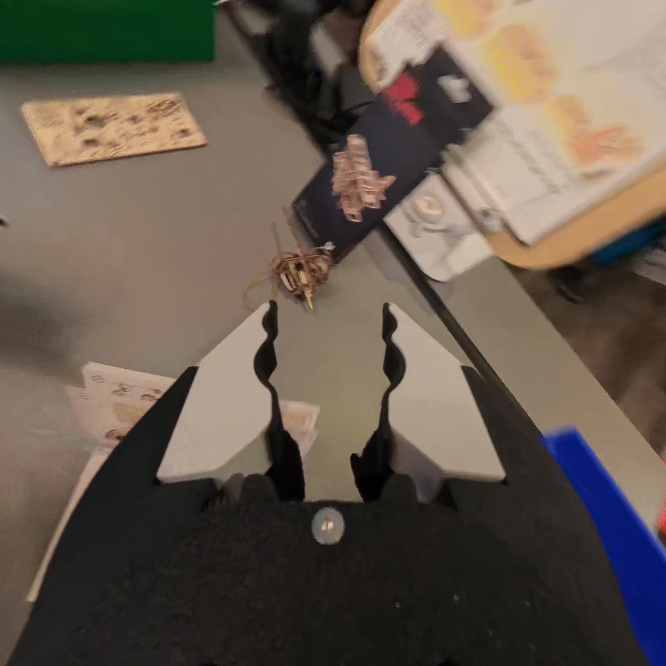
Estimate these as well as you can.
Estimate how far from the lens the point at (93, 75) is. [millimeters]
352 mm
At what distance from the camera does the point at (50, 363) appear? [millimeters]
237 mm
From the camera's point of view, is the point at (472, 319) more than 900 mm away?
no
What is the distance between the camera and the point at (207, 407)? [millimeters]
77 mm
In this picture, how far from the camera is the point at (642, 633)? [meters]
0.244 m
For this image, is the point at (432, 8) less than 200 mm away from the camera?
no
